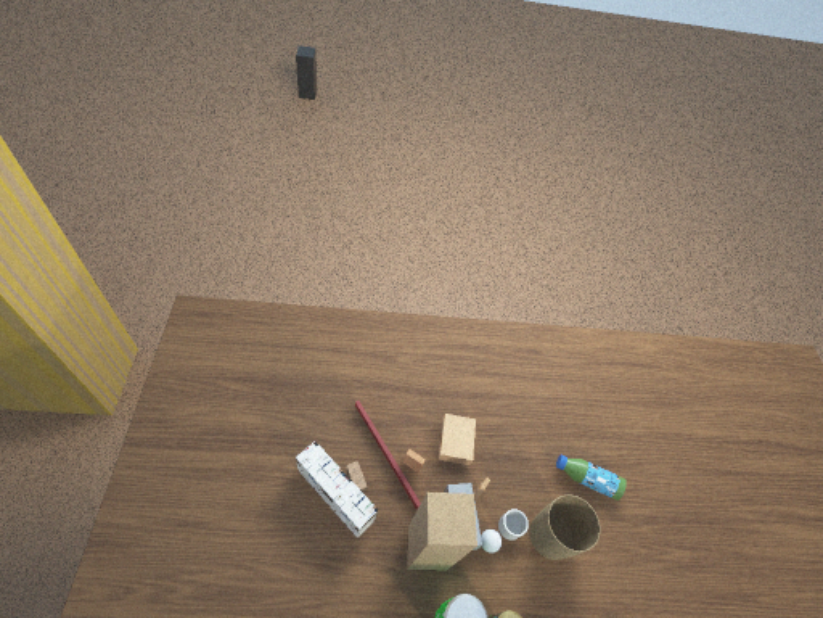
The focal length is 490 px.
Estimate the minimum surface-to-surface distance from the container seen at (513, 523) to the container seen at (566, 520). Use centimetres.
1.3
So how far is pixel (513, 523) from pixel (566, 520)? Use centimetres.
11.3
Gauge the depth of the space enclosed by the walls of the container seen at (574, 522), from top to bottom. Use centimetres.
11.5
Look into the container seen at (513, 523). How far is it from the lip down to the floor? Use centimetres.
3.5
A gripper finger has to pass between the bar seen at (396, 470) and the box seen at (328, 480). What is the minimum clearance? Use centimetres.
8.2
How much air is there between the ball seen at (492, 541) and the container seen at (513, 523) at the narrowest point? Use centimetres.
1.2
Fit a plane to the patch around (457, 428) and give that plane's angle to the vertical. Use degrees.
90
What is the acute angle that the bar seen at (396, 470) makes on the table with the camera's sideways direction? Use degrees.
58
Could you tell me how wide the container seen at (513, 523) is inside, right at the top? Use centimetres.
4.3
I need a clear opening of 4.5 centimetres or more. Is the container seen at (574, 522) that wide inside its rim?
yes
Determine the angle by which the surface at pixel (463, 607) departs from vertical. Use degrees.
89
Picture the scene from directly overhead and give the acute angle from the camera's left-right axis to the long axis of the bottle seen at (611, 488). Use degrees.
24
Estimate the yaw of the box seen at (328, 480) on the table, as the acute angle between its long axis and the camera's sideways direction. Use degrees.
44
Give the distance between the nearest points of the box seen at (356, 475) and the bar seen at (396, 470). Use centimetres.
5.8
